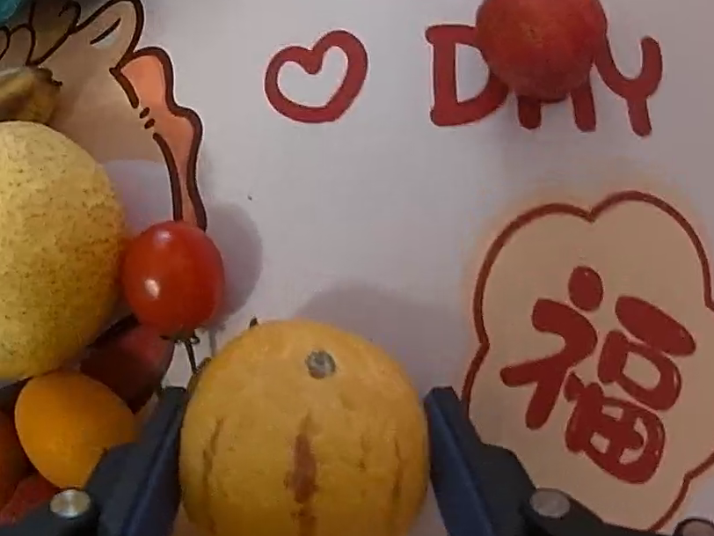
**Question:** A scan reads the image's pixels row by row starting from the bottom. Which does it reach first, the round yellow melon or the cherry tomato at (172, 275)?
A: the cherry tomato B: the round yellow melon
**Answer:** B

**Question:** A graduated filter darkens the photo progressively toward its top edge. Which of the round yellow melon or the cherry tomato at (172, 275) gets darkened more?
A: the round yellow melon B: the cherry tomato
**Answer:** B

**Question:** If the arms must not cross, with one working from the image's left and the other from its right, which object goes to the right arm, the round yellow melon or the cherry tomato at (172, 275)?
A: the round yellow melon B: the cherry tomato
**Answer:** A

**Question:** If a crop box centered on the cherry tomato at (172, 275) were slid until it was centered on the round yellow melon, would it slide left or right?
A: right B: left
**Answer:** A

